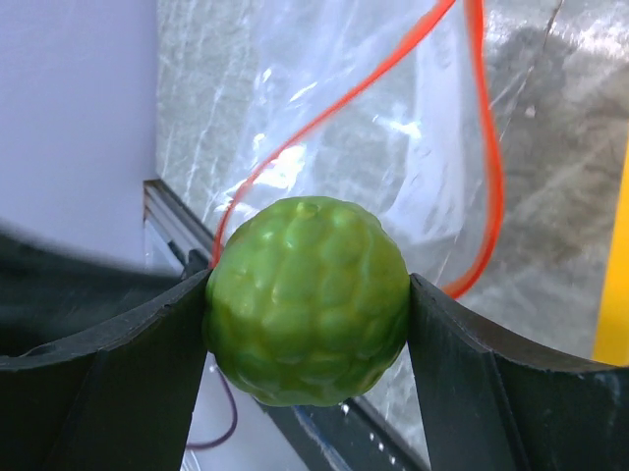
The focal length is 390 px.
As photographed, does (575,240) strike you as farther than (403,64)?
No

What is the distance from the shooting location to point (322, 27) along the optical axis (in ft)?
0.964

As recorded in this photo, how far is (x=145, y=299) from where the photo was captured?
0.488 ft

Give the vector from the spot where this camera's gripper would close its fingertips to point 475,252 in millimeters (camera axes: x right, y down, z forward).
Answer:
(98, -7, 84)

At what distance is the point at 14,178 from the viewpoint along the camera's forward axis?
20.89 inches

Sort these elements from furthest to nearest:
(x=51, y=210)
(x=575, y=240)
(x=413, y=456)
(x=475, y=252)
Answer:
1. (x=51, y=210)
2. (x=413, y=456)
3. (x=475, y=252)
4. (x=575, y=240)

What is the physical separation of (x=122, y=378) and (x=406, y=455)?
292 millimetres

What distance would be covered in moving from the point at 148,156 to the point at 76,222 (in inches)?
6.11

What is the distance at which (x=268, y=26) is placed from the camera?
0.342 meters

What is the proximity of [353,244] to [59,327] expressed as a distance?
0.109m

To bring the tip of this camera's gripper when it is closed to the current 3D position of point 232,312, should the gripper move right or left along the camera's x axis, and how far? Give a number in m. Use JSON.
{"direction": "left", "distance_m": 0.020}

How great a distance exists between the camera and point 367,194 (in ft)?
0.952

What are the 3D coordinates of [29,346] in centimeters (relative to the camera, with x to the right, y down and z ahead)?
(-10.6, 4.1, 13.9)

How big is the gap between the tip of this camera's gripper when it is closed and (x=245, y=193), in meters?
0.293

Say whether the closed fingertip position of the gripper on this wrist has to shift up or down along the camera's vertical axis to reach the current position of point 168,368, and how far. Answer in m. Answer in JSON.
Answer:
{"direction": "down", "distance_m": 0.018}

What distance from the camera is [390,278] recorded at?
0.119 meters

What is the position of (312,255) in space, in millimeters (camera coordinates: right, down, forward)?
(-3, 7, 112)

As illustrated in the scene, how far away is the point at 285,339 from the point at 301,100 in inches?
10.42

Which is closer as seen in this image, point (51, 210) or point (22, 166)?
point (22, 166)

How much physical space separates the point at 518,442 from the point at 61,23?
2.058ft

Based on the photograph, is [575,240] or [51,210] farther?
[51,210]

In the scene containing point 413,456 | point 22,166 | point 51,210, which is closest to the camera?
point 413,456

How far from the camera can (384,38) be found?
0.833 feet

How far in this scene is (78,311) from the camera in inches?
5.35

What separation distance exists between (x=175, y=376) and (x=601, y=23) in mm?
220

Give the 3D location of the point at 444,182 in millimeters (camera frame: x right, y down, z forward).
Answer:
(76, -32, 240)

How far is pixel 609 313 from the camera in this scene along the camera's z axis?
13.2 centimetres
